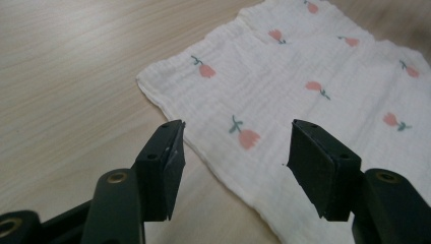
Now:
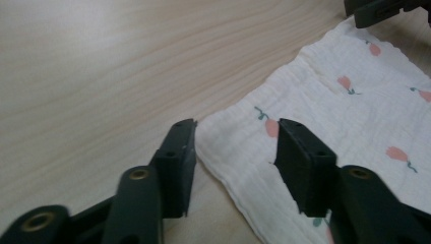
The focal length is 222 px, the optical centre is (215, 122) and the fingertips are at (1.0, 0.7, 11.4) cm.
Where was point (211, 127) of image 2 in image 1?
[153, 71]
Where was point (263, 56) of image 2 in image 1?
[205, 19]
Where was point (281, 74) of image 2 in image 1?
[218, 31]
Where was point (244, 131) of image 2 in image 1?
[181, 73]
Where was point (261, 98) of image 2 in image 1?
[198, 49]
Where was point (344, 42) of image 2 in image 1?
[283, 3]
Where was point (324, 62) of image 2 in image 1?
[259, 20]
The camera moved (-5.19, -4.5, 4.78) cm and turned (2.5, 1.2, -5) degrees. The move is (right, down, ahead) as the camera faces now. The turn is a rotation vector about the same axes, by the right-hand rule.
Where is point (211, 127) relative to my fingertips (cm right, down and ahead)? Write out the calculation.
Match in image 1: (153, 71)
Lens distortion: small
Without the rotation = (153, 71) rotated by (-2.5, -1.2, 5) degrees = (153, 75)
Shift in x = 153 - 211 = -58 px
Pixels from centre = 153 - 215 = -62 px
Depth = (focal length × move right - pixels from centre × move ahead) / shift = (222 × (-5.19) - (-62) × 4.78) / (-58) = (-1152.18 - (-296.36)) / (-58) = -855.82 / (-58) = 14.8 cm
Right of the camera = (x - centre x) × depth / focal length = (211 - 215) × 14.8 / 222 = -0.3 cm
Down from the camera = (y - centre y) × depth / focal length = (127 - 122) × 14.8 / 222 = 0.3 cm
From the fingertips = (right, down, depth) - fingertips = (-0.3, 0.3, 14.8) - (1.0, 0.7, 11.4) = (-1.3, -0.4, 3.4) cm
Is that point where the fingertips would close? no
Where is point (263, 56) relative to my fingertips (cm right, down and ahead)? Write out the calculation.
Match in image 1: (205, 19)
Lens distortion: small
Without the rotation = (205, 19) rotated by (-2.5, -1.2, 5) degrees = (209, 30)
Shift in x = 209 - 263 = -54 px
Pixels from centre = 209 - 215 = -6 px
Depth = (focal length × move right - pixels from centre × move ahead) / shift = (222 × (-5.19) - (-6) × 4.78) / (-54) = (-1152.18 - (-28.68)) / (-54) = -1123.5 / (-54) = 20.8 cm
Right of the camera = (x - centre x) × depth / focal length = (263 - 215) × 20.8 / 222 = 4.5 cm
Down from the camera = (y - centre y) × depth / focal length = (56 - 122) × 20.8 / 222 = -6.2 cm
From the fingertips = (right, down, depth) - fingertips = (4.5, -6.2, 20.8) - (1.0, 0.7, 11.4) = (3.5, -6.9, 9.4) cm
Is that point where the fingertips would close? no
